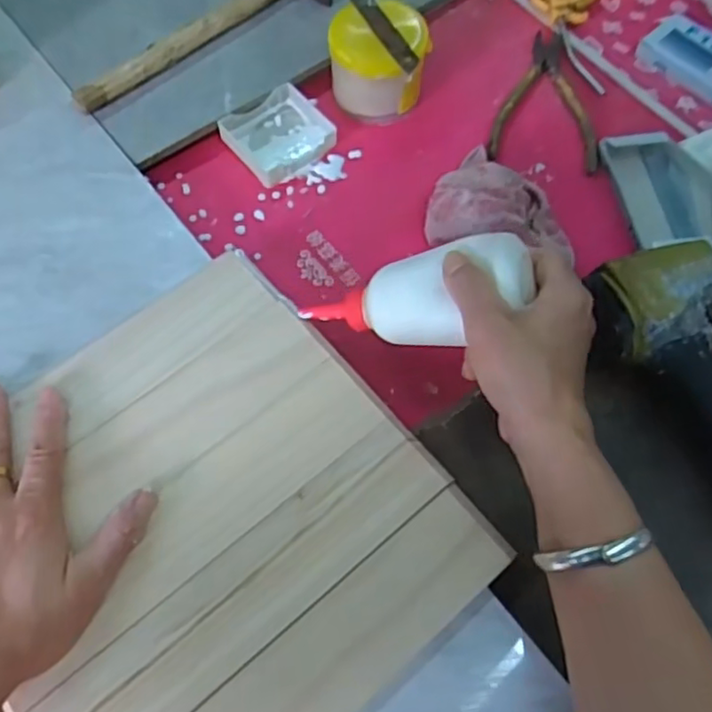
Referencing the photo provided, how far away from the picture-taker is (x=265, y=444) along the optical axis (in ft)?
1.376

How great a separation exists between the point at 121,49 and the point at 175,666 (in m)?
0.500

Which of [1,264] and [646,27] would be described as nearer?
[1,264]

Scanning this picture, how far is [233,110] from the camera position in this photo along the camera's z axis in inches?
21.68

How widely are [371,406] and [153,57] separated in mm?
351

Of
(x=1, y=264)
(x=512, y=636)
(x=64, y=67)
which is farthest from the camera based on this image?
(x=64, y=67)

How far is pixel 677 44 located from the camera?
58.4cm

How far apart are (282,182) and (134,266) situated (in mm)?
142

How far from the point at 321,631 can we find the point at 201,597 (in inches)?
2.84

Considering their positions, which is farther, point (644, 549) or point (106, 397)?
point (106, 397)

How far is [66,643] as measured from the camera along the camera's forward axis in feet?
1.169

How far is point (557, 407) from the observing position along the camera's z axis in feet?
1.134

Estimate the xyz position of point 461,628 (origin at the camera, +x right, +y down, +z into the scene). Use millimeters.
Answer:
(62, 159, 384)

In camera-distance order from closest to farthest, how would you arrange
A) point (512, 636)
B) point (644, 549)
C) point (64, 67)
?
1. point (644, 549)
2. point (512, 636)
3. point (64, 67)

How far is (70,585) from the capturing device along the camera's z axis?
356 millimetres

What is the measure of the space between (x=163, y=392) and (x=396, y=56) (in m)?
0.314

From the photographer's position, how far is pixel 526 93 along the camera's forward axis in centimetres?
57.0

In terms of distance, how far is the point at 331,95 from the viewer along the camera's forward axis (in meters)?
0.574

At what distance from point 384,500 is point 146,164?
328 mm

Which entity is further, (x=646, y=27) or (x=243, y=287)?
(x=646, y=27)

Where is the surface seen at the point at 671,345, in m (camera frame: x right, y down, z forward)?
(0.203, -0.007, 0.422)

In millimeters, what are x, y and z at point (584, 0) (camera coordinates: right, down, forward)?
(212, -330, 610)

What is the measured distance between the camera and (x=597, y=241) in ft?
1.642
